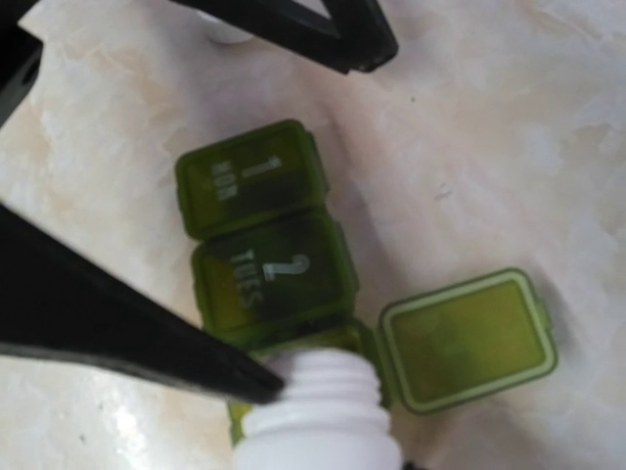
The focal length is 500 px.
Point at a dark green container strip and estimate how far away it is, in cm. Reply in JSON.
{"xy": [245, 181], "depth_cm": 13.7}
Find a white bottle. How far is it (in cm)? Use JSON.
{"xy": [327, 423], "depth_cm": 8.4}
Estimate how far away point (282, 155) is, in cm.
13.8
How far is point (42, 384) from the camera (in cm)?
15.2
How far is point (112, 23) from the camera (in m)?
0.201
